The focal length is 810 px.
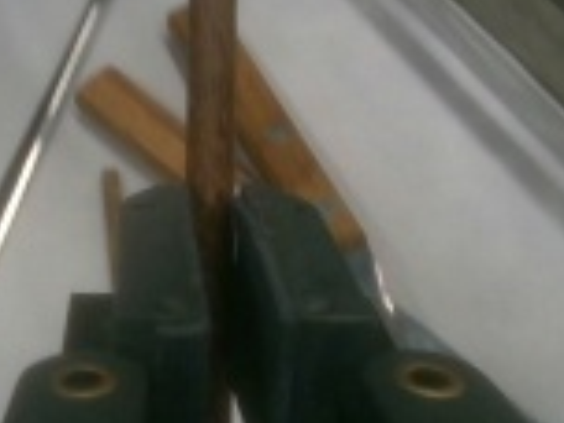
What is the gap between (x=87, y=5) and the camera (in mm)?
254

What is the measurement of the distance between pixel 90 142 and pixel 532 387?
0.428 feet

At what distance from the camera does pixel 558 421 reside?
195 mm

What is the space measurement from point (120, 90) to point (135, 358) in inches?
6.59

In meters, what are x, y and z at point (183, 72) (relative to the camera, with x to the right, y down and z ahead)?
(-0.030, -0.042, 0.242)

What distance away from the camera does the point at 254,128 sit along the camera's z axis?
0.21 m

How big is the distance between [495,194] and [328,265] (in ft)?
0.51

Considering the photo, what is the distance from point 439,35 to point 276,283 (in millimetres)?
192

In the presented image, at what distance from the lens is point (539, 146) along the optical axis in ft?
0.76

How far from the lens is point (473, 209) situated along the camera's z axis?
0.22 metres

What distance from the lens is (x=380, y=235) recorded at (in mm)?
217

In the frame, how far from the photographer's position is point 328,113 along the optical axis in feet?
0.77

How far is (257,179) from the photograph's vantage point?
216 millimetres

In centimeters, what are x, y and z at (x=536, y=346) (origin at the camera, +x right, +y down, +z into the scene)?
(5.8, 3.2, 20.4)

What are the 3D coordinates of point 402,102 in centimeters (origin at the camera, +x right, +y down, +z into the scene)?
(3.3, -3.1, 23.8)

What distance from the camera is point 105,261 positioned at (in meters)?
0.21
